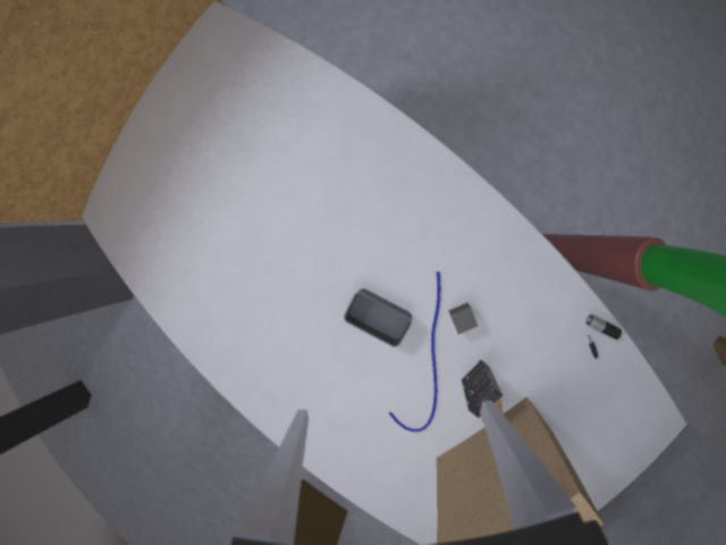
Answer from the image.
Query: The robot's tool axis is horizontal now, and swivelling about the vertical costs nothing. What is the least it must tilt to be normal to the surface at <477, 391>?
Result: Approx. 0 deg
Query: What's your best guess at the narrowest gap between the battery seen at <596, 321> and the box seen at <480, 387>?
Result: Approx. 174 mm
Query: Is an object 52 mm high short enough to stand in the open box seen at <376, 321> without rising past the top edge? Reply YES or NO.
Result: NO
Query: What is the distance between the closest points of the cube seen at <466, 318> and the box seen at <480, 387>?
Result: Approx. 63 mm
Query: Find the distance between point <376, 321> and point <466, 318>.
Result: Approx. 139 mm
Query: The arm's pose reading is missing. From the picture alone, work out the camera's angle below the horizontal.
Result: Approx. 78 deg
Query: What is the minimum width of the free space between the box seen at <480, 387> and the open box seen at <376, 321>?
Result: Approx. 120 mm
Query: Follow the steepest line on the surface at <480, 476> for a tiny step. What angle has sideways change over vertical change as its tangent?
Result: Approx. 0 deg
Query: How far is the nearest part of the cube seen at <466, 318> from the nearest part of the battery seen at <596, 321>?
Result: Approx. 191 mm
